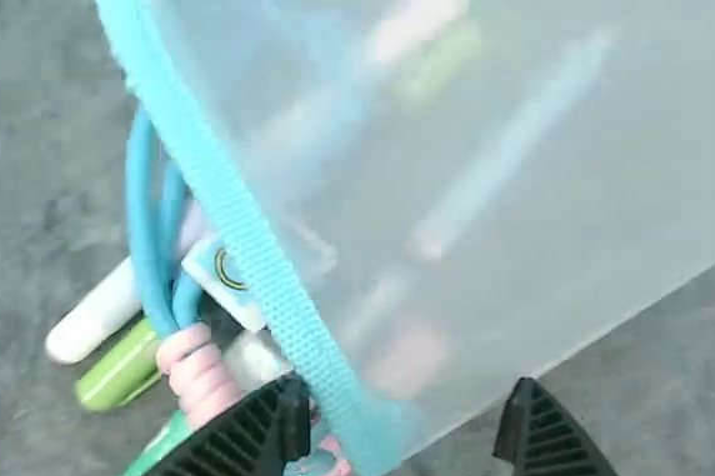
<question>Give your best guess for how wide the green marker seen at (116, 362) is. (Unit: millimeters) No need to be exact.</question>
<answer>roughly 14 millimeters</answer>
<question>What does the green marker seen at (116, 362) measure lengthwise, in millimeters? No need to be exact.</question>
<answer>close to 26 millimeters</answer>
<question>Quick one: depth of the pouch seen at (504, 188), in millimeters? No need to be exact.</question>
<answer>Looks like 157 millimeters.</answer>
<question>Give me the direct distance from the green marker seen at (116, 362) to the pouch seen at (504, 188). (Unit: millimeters) No need to be exact.</question>
<answer>Around 115 millimeters, point to point.</answer>
